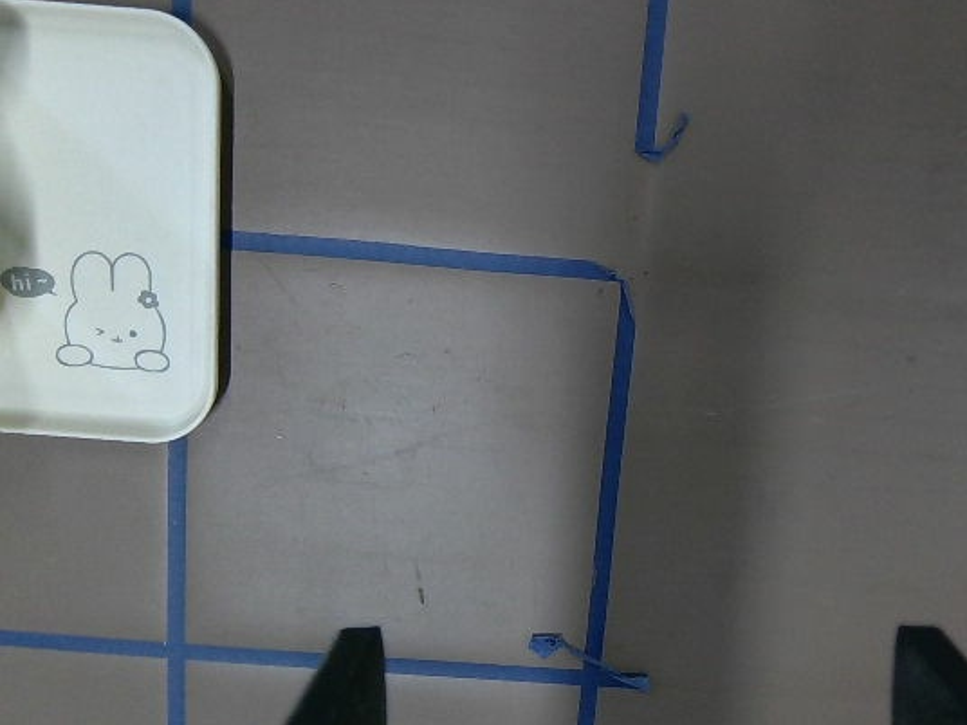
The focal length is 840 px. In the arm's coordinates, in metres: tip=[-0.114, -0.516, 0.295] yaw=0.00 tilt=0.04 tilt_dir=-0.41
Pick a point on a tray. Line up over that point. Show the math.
Tray: pixel (100, 139)
Where the gripper would land: (588, 376)
Offset right in the image ≈ -0.249 m
Offset up in the image ≈ 0.133 m
Image right, in the arm's axes = (cos(yaw), sin(yaw)) = (cos(0.00), sin(0.00)) = (1.000, 0.000)
Image up, in the arm's axes = (-sin(yaw), cos(yaw)) = (0.000, 1.000)
Move = offset right × image right + offset up × image up = -0.249 × (1.000, 0.000) + 0.133 × (0.000, 1.000) = (-0.249, 0.133) m
Goal = tip + move = (-0.114, -0.516) + (-0.249, 0.133) = (-0.363, -0.383) m
Distance to move = √((-0.249)² + 0.133²) = 0.282 m
Lined up before the move (within 0.02 m)? 0.282 ≥ 0.02, so no
